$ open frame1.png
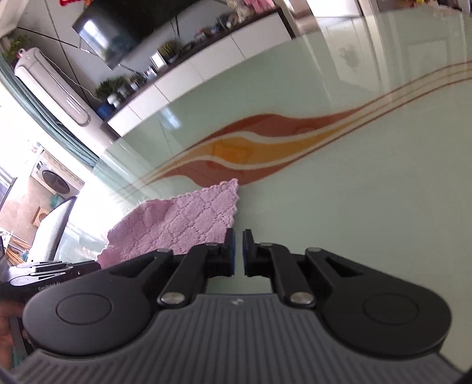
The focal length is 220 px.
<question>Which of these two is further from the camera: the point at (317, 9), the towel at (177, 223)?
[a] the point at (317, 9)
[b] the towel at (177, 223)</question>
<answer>[a]</answer>
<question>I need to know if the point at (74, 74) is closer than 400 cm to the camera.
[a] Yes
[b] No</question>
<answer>[a]</answer>
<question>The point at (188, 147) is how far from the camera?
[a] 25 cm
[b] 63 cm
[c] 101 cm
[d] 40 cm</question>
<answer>[d]</answer>
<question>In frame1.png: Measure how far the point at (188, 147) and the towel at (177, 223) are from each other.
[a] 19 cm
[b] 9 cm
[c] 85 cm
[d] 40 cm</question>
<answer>[a]</answer>
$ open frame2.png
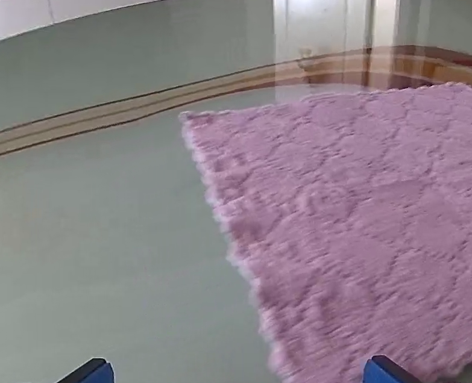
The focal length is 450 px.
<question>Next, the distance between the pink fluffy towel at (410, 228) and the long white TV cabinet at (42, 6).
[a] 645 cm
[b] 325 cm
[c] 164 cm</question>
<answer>[c]</answer>
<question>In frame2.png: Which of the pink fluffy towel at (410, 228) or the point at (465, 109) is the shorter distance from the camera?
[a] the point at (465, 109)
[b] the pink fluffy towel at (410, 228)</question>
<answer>[b]</answer>
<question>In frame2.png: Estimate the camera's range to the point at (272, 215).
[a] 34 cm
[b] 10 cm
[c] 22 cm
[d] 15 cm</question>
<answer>[c]</answer>
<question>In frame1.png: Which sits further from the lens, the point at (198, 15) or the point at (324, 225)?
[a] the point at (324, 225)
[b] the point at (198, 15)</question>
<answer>[b]</answer>
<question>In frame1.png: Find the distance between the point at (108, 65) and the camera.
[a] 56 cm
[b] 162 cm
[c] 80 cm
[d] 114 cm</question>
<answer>[b]</answer>
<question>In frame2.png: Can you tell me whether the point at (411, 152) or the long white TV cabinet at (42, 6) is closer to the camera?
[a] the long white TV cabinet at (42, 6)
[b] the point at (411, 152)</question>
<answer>[b]</answer>
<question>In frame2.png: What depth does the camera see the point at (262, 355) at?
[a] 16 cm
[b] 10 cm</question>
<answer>[a]</answer>
